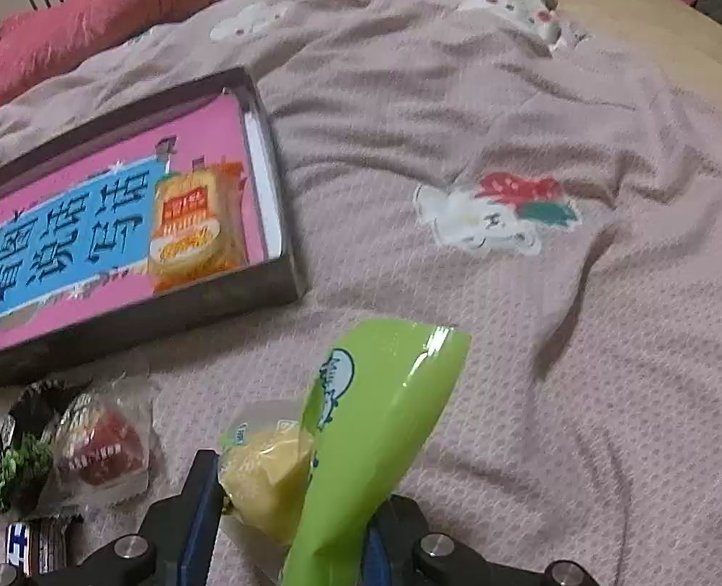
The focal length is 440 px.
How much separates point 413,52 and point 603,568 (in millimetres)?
329

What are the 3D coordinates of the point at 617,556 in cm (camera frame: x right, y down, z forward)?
(9.5, 8.6, 11.6)

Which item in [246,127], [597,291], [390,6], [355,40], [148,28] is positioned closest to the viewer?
[597,291]

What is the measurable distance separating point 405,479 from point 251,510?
58 mm

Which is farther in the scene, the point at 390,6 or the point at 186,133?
the point at 390,6

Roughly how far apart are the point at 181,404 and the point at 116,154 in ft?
0.791

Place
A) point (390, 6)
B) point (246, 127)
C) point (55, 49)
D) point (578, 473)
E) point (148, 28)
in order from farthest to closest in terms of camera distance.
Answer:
point (148, 28) → point (55, 49) → point (390, 6) → point (246, 127) → point (578, 473)

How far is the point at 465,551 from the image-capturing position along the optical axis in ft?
0.242

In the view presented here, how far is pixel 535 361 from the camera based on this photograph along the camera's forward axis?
0.155 meters

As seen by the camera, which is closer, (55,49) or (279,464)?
(279,464)

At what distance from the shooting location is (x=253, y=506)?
9.3 cm

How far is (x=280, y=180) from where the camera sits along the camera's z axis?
0.219 meters

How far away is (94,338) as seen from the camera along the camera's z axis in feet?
0.557

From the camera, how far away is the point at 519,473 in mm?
130

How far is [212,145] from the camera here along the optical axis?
0.282 metres

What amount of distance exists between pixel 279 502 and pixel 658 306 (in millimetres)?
178

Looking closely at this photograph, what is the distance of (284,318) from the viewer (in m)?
0.183

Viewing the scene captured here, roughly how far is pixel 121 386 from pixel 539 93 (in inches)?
12.56

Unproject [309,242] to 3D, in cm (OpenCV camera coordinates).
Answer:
(-2.5, -2.5, 21.7)

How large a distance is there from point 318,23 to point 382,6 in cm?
8.0

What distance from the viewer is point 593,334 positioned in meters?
0.170

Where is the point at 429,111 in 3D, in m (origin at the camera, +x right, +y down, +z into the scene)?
(0.047, -0.117, 0.269)

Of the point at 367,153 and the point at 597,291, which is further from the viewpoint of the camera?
the point at 367,153
